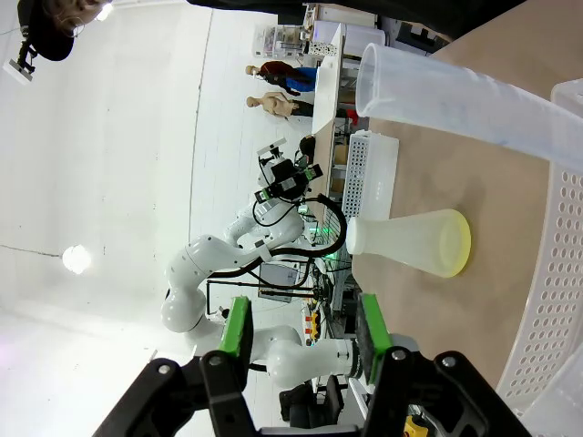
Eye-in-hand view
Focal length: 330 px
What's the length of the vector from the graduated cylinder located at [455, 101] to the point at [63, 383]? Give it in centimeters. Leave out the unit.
398.6
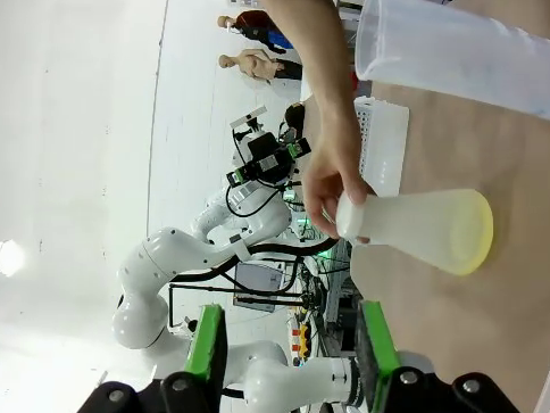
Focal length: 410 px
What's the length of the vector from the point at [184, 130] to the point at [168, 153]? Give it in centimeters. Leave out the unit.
30.6
